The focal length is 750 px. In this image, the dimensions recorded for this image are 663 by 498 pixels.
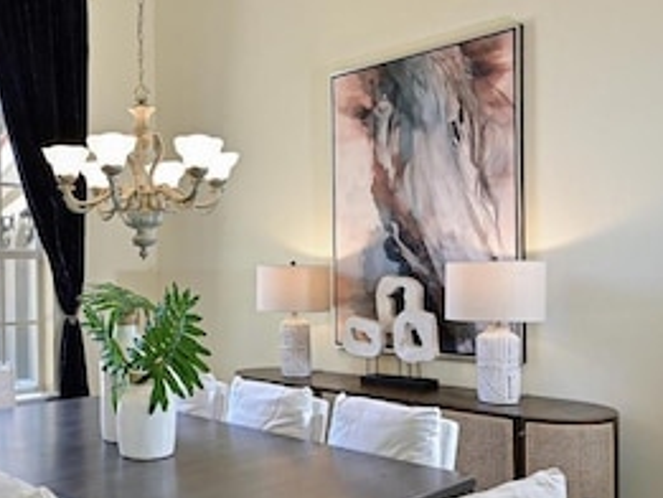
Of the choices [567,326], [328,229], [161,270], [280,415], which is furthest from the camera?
[161,270]

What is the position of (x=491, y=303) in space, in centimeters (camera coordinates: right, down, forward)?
(64, 24, 343)

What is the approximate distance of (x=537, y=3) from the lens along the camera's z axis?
12.4 feet

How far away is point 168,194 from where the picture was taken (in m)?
3.07

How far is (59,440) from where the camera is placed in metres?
2.56

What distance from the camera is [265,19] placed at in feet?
16.0

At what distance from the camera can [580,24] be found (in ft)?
12.1

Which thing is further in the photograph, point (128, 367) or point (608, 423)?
point (608, 423)

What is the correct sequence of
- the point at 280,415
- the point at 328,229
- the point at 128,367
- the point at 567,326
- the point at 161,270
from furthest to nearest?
the point at 161,270
the point at 328,229
the point at 567,326
the point at 280,415
the point at 128,367

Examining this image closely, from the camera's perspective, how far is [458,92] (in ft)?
13.0

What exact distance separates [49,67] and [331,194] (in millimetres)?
2046

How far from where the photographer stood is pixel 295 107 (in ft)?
15.4

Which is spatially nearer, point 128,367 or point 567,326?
point 128,367

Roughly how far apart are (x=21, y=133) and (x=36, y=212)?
1.69 feet

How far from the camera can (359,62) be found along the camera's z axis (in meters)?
4.35

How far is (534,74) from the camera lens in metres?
3.78

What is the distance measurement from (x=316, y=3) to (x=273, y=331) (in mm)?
2015

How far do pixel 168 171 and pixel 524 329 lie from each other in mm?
1851

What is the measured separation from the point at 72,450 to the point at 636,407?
238cm

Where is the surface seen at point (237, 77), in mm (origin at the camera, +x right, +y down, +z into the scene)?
(-655, -1142, 5017)

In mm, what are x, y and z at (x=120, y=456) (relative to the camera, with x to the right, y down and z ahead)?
(-701, 689, 2369)

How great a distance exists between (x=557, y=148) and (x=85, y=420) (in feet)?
7.98

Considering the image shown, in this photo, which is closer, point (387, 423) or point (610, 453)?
point (387, 423)
